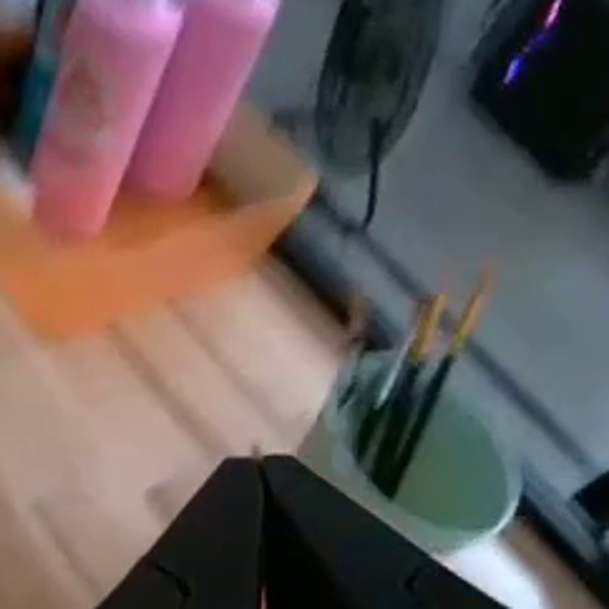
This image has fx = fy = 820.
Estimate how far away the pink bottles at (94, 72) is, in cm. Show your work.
Actual size ~ 4.9 cm
Endpoints: (58, 60), (155, 94)
Apparent size = sqrt((155 - 58)**2 + (94 - 60)**2) = 103 px
Distance from the camera = focal length * actual size / apparent size = 820 * 4.9 / 103 = 39.0 cm
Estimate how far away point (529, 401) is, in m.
1.89
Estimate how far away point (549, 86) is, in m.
2.58
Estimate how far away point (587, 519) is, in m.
0.46
